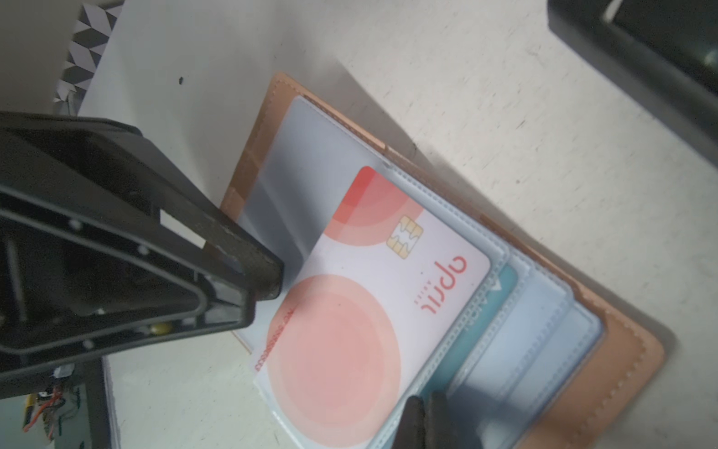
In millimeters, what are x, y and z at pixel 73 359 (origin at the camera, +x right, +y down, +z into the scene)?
(-91, 41, 112)

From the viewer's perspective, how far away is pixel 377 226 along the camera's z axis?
0.103m

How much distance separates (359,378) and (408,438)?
0.031m

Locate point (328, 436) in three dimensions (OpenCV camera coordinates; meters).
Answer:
(-0.010, 0.068, 0.105)

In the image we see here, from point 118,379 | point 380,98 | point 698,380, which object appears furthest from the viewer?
point 118,379

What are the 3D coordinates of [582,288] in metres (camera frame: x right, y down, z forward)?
(0.062, 0.016, 0.076)

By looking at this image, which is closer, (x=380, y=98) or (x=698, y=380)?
(x=698, y=380)

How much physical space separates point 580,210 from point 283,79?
0.129 m

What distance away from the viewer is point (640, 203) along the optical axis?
0.071 m

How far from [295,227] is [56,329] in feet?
0.257

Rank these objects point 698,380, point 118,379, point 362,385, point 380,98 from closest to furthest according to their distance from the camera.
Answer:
1. point 698,380
2. point 362,385
3. point 380,98
4. point 118,379

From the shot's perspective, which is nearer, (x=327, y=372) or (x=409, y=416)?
(x=409, y=416)

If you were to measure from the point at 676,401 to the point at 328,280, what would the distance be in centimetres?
10.1

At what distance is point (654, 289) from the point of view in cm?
6.7

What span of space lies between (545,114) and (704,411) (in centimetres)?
8.1

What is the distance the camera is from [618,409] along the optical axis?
67 millimetres

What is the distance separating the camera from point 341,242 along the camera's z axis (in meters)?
0.110

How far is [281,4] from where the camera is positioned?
0.188 m

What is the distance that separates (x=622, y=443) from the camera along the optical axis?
0.067 m

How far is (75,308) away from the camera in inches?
4.49

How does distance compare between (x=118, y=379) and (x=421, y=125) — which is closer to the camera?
(x=421, y=125)

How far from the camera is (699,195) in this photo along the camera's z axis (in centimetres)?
6.4
